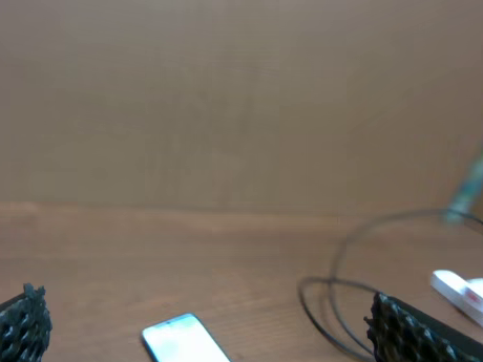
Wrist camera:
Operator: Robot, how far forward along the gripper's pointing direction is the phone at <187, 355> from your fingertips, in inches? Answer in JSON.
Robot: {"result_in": 7.5}
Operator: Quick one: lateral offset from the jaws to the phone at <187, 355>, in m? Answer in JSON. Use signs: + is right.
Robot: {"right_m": -0.028}
